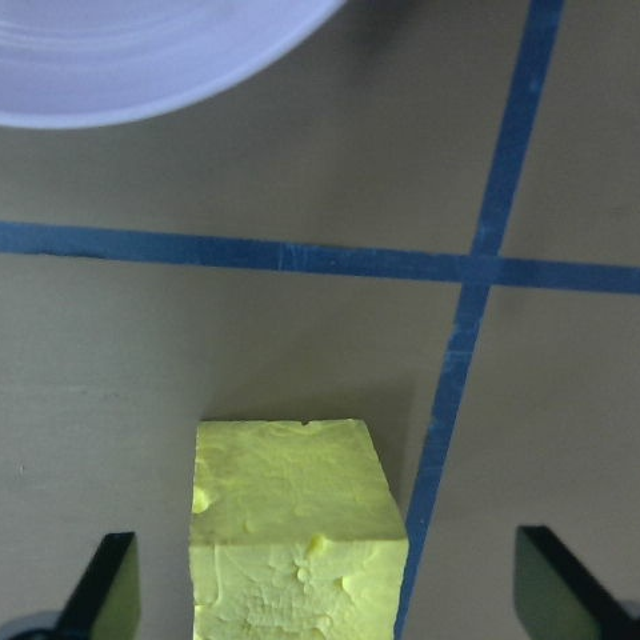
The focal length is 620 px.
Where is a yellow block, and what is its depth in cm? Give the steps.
Pixel: (296, 527)
Endpoints: (190, 529), (404, 529)
Span in the image = 404 - 190 = 214 px
Actual span ≈ 5.9 cm
Depth = focal length * actual span / span in the image = 620 * 5.9 / 214 = 17.1 cm
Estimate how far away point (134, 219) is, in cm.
18.9
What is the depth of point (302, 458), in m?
0.198
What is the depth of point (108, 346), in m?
0.206
